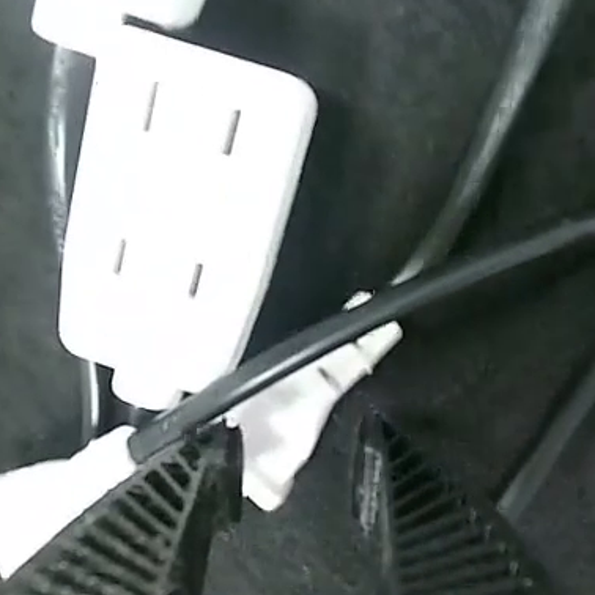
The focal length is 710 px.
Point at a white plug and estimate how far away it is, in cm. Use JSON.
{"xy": [74, 13], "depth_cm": 10.1}
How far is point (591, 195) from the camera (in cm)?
10.9
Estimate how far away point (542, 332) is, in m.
0.117
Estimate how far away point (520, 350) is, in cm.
11.8
